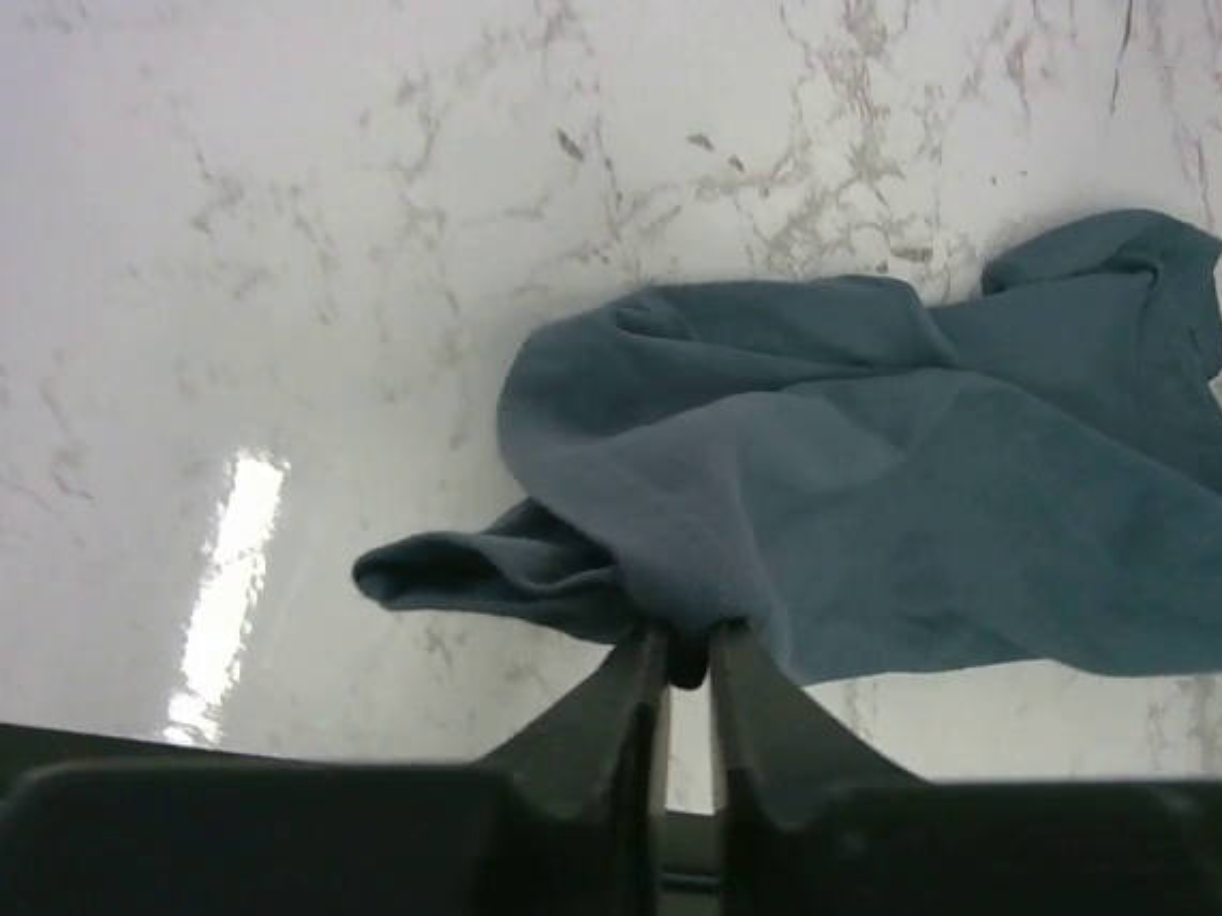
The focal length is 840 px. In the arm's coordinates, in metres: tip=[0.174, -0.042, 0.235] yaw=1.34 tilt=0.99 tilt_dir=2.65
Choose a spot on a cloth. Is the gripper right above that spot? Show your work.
Cloth: pixel (899, 471)
Going straight down, the gripper lands at: (503, 590)
Gap right in the image ≈ 0.181 m
Gap up in the image ≈ 0.055 m
Image right, in the arm's axes = (cos(yaw), sin(yaw)) = (cos(1.34), sin(1.34)) = (0.229, 0.973)
Image up, in the arm's axes = (-sin(yaw), cos(yaw)) = (-0.973, 0.229)
Move = gap right × image right + gap up × image up = 0.181 × (0.229, 0.973) + 0.055 × (-0.973, 0.229) = (-0.012, 0.189) m
Target = tip + move = (0.174, -0.042) + (-0.012, 0.189) = (0.162, 0.147) m
Length of the move = √((-0.012)² + 0.189²) = 0.189 m
Lined up (within 0.02 m)? 0.189 ≥ 0.02, so no
